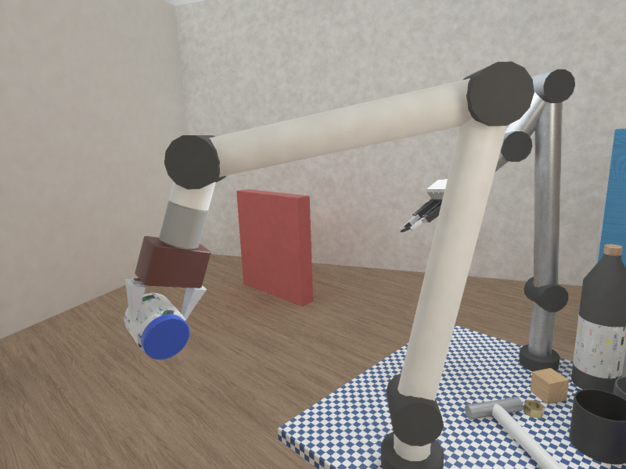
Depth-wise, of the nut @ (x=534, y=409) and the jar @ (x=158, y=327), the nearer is the jar.
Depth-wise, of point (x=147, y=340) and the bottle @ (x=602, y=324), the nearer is point (x=147, y=340).
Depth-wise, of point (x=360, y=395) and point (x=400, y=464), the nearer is point (x=400, y=464).
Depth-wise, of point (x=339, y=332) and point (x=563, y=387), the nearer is point (x=563, y=387).
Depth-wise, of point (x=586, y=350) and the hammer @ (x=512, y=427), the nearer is the hammer @ (x=512, y=427).
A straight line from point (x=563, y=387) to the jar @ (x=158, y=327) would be 31.2 in long.
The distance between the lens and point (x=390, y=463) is 26.3 in.
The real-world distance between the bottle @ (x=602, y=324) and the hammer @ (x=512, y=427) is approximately 11.5 in.
